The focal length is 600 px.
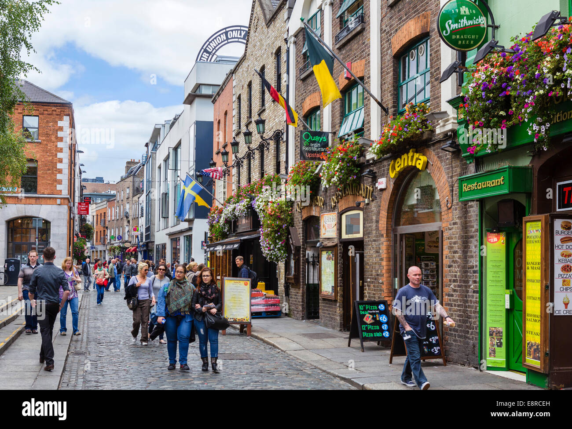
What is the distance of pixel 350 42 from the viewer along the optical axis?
50.6 feet

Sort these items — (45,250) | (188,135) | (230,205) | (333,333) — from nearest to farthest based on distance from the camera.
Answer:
(45,250), (333,333), (230,205), (188,135)

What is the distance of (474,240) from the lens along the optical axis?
32.5 ft

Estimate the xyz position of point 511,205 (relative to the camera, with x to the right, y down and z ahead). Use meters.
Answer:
(3.42, -0.13, 9.13)

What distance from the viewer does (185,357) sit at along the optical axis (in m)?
10.1

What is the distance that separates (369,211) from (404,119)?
3.04 m

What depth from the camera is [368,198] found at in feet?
45.8

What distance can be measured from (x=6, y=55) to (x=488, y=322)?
13135 mm

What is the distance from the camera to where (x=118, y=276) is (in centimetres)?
3797

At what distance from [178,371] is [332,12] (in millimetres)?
11196

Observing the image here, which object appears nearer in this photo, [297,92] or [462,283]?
[462,283]

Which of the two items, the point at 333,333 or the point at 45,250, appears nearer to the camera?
the point at 45,250

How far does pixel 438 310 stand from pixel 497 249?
6.45 feet

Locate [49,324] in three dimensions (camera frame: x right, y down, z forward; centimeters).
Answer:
(-371, 172, 944)

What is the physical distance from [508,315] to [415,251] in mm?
3316

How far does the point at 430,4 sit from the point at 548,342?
6.73m

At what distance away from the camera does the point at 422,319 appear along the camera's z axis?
27.4 ft

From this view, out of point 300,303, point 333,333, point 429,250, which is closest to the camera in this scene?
point 429,250

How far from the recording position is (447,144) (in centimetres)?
1028

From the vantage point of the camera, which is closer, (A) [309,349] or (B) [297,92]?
(A) [309,349]

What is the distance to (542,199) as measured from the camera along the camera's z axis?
338 inches

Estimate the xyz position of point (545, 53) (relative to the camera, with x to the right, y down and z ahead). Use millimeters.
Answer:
(3257, -2025, 7566)

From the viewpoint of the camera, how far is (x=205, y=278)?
10.3 m
